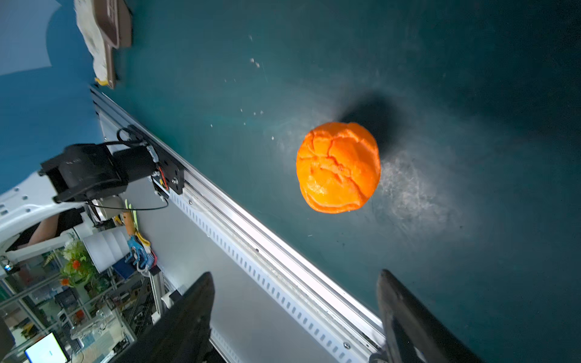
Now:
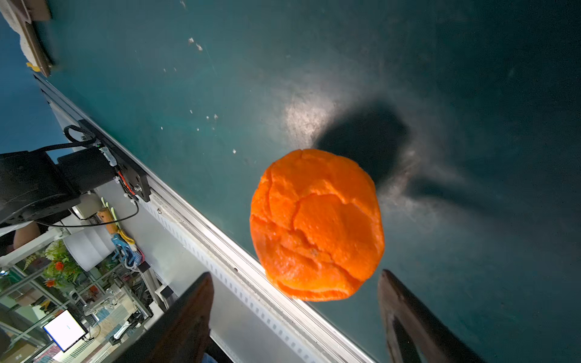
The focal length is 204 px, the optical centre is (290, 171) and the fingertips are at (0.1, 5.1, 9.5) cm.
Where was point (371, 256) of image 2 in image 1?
[373, 175]
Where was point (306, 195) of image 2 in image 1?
[336, 137]
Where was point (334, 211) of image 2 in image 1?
[352, 146]
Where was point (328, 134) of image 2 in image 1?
[343, 118]
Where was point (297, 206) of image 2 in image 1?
[331, 142]
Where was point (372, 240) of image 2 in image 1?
[373, 165]
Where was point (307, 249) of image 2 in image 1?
[336, 166]
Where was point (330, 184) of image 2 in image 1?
[350, 131]
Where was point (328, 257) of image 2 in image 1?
[348, 172]
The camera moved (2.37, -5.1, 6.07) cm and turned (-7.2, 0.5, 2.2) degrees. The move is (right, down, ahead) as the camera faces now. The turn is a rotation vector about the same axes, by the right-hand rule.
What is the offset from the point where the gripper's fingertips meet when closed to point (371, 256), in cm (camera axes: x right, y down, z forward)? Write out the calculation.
Same point in image 1: (373, 175)
Lens distortion: small
Without the rotation = (373, 175) rotated by (7.2, -0.5, -2.2) degrees = (371, 146)
Disparity in y = 146 − 256 = -110 px
Pixels from centre = 146 − 171 = -25 px
Depth = (focal length × move down − pixels from centre × move ahead) / disparity = (204 × (-5.1) − (-25) × 6.07) / (-110) = (-1040.4 − (-151.75)) / (-110) = -888.65 / (-110) = 8.1 cm
Right of the camera ≈ 3.2 cm
Down from the camera ≈ 3.2 cm
Offset = (right, down, depth) − fingertips = (3.2, 3.2, 8.1) − (0.1, 5.1, 9.5) = (3.1, -1.9, -1.4) cm
Is that point where the fingertips would close? no
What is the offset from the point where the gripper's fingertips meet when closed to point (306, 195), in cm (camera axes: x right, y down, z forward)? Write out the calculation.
Same point in image 1: (336, 137)
Lens distortion: small, but non-square pixels can throw off triangulation
Depth ≈ 8.4 cm
Right of the camera = (x − centre x) × depth / focal length = (306 − 290) × 8.4 / 204 = 0.7 cm
Down from the camera = (y − centre y) × depth / focal length = (195 − 171) × 8.4 / 204 = 1.0 cm
Offset = (right, down, depth) − fingertips = (0.7, 1.0, 8.4) − (0.1, 5.1, 9.5) = (0.6, -4.1, -1.1) cm
Is that point where the fingertips would close? no
